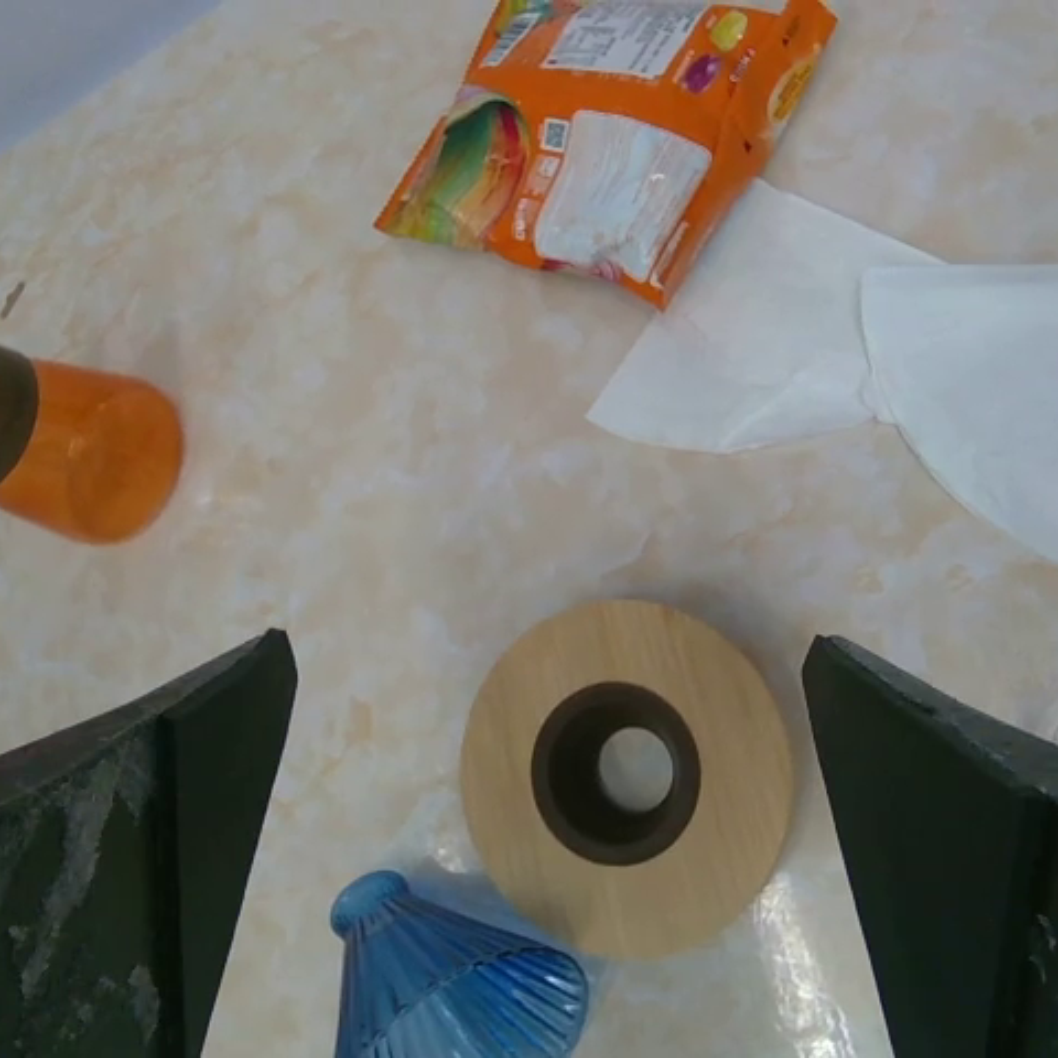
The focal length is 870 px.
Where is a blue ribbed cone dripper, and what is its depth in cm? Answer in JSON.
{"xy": [435, 986], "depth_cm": 28.2}
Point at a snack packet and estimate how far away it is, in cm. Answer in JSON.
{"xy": [607, 126], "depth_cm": 33.5}
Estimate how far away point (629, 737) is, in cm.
32.3
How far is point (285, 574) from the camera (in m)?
0.400
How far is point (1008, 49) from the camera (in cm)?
31.8
